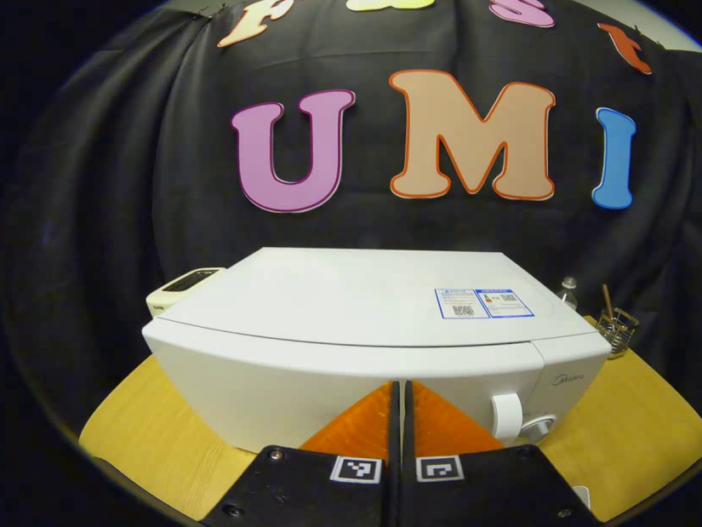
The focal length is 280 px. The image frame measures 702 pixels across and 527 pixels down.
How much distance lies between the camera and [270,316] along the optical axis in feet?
0.669

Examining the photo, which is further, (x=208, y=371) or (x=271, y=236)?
(x=271, y=236)

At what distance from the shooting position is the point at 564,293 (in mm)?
375

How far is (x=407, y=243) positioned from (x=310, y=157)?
281 mm

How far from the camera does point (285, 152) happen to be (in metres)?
0.524

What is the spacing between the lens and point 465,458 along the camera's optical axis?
0.062 metres

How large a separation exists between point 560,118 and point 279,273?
2.014 feet

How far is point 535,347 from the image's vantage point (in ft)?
0.472

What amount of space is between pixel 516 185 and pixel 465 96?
221mm

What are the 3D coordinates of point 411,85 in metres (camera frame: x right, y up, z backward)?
(0.095, 0.383, -0.402)

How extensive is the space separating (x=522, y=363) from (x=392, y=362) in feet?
0.271

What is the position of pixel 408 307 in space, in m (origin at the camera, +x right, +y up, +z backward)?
(0.045, -0.040, -0.209)

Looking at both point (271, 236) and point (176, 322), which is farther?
point (271, 236)

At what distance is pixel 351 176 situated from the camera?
1.649 ft

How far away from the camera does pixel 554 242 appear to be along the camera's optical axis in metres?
0.452

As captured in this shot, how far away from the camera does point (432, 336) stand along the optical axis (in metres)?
0.170

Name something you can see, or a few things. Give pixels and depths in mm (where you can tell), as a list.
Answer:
- white microwave (367, 337): 175 mm
- wooden table (638, 438)

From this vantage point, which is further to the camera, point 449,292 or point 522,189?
point 522,189
